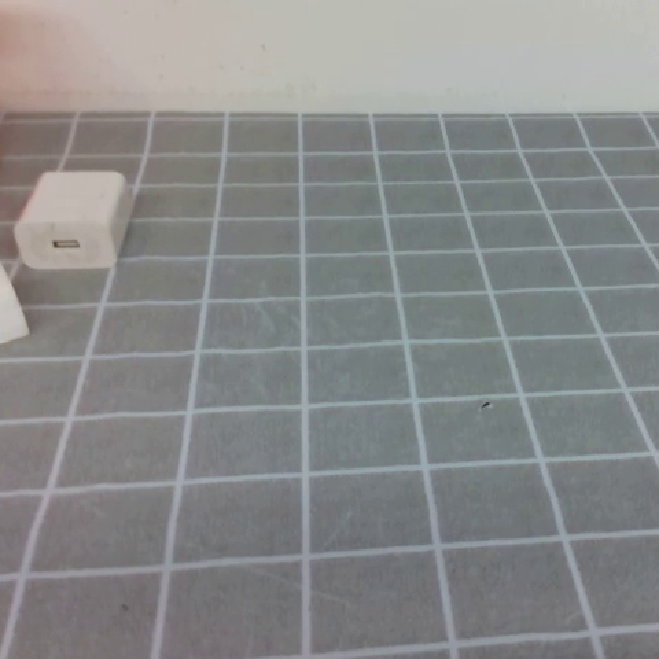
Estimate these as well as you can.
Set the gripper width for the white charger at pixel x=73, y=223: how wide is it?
roughly 5.5 centimetres
